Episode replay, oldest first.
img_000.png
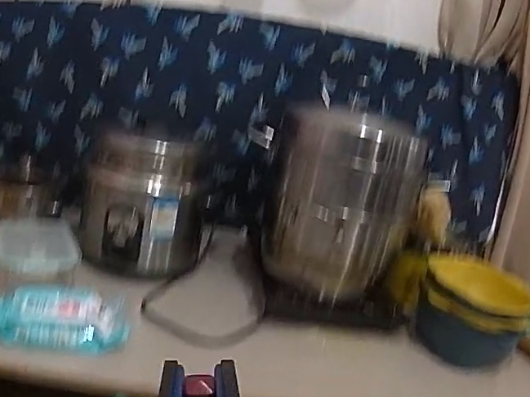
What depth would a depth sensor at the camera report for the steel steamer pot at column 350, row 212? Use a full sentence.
Relative to the camera, the steel steamer pot at column 350, row 212 sits at a depth of 0.811 m.

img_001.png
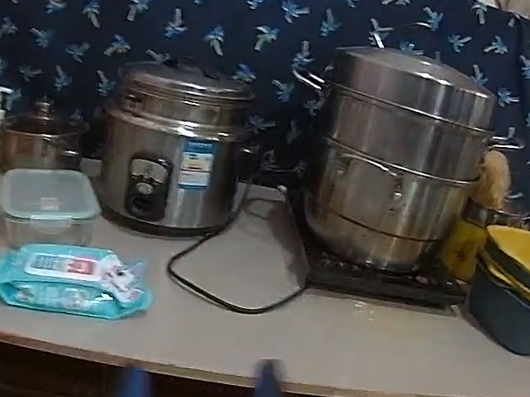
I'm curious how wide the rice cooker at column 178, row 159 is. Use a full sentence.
Width-wise, the rice cooker at column 178, row 159 comes in at 0.225 m.

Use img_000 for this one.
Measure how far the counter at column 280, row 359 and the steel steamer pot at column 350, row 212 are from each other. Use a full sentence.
A string stretched from the counter at column 280, row 359 to the steel steamer pot at column 350, row 212 would measure 0.268 m.

